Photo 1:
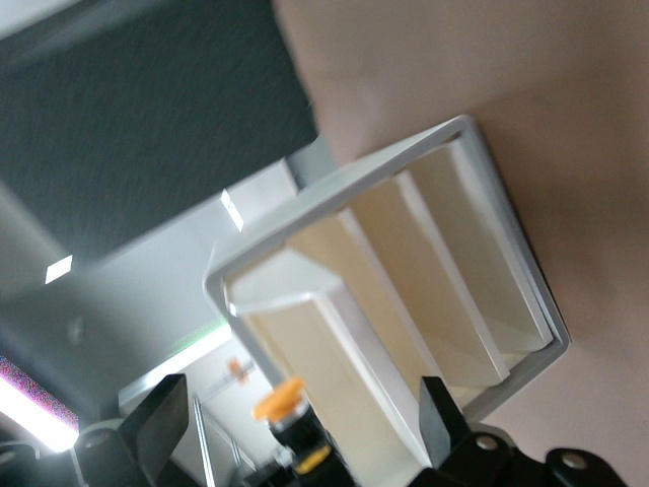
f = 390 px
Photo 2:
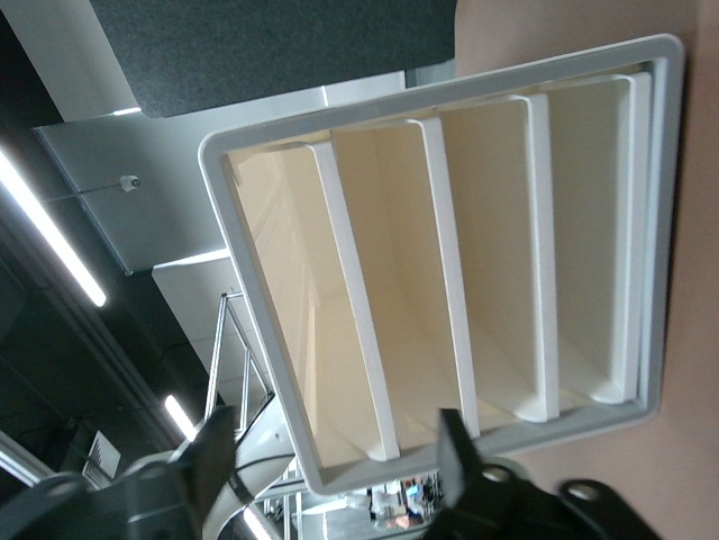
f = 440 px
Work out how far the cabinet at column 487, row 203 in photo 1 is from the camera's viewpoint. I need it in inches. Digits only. 15.7
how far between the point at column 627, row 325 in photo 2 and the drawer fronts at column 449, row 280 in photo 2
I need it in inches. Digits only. 5.9
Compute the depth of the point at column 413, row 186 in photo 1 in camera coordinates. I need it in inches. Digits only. 14.7
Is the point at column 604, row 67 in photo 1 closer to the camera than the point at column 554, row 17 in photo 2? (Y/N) Y.
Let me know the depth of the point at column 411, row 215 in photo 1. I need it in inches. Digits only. 15.6
